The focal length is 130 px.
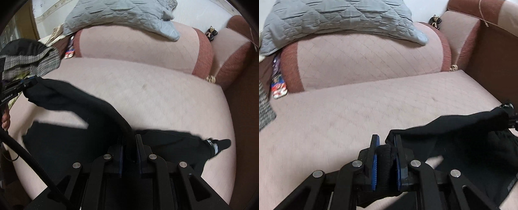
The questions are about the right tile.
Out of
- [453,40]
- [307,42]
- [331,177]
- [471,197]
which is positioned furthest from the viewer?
[453,40]

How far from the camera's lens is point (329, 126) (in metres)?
0.292

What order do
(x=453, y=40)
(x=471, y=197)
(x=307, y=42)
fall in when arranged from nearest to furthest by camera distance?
(x=471, y=197), (x=307, y=42), (x=453, y=40)

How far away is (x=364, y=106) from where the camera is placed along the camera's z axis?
360 mm

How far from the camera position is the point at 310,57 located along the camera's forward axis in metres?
0.367

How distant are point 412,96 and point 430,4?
2.269 feet

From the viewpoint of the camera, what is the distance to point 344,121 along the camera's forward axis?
1.020 ft

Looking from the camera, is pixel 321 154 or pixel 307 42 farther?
pixel 307 42

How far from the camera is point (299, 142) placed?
24.3cm

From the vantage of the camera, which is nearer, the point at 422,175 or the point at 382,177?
the point at 422,175

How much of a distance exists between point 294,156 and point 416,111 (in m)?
0.336

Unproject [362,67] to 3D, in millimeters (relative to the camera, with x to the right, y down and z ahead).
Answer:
(-96, -135, 454)

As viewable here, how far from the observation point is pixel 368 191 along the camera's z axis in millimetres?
65

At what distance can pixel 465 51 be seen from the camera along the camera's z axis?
597mm

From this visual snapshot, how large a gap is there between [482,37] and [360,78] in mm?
739

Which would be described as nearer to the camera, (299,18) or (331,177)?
(331,177)

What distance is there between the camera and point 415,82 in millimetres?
495

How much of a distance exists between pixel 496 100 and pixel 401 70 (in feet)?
1.639

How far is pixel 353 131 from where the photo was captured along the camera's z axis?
0.291 metres

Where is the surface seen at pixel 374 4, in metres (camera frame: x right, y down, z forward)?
(-0.045, -0.338, 0.339)

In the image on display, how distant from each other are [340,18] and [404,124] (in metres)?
0.384

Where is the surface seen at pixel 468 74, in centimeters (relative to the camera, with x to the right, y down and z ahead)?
(50.3, -19.1, 67.8)

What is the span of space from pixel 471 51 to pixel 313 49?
31.83 inches
